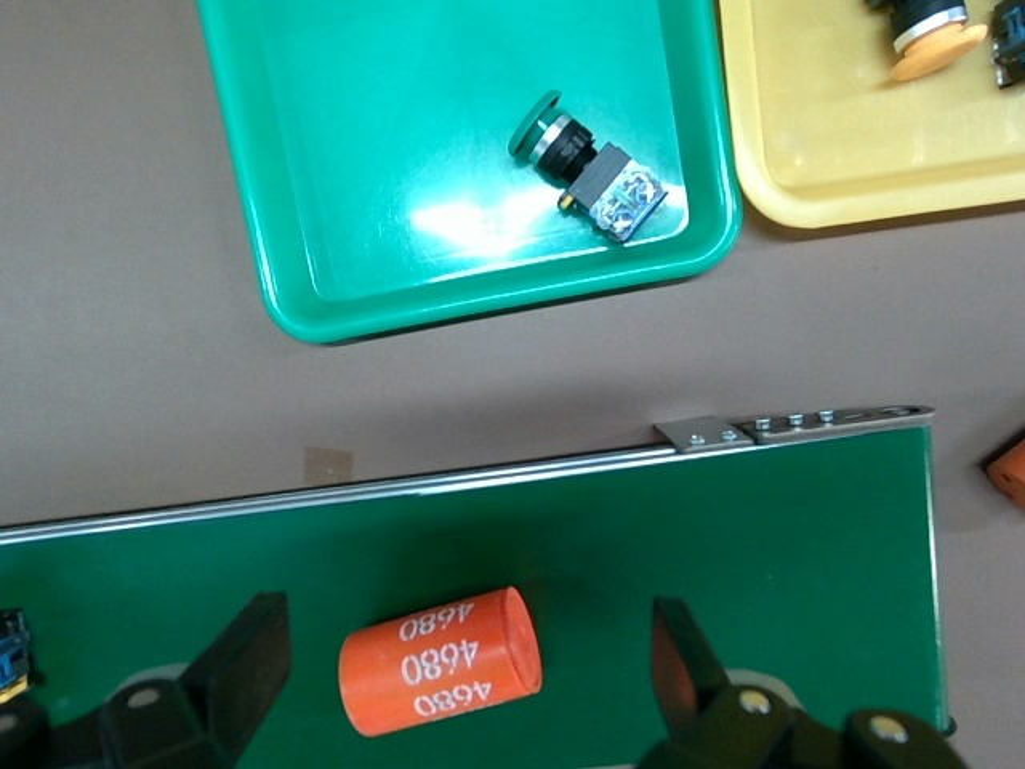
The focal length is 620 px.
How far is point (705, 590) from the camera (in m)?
0.287
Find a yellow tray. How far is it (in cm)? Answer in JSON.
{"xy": [833, 161], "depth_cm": 32.3}
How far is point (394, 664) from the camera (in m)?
0.258
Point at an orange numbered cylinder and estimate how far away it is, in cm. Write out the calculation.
Location: (441, 660)
Opposite edges: (340, 689), (535, 636)
Apparent size = √((535 − 340)² + (689 − 636)²) = 202 px
Actual size ≈ 8.6 cm
Distance = focal length × actual size / apparent size = 620 × 8.6 / 202 = 26.4 cm
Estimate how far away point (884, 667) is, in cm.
28.8
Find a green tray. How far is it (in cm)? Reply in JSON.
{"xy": [401, 144], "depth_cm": 33.7}
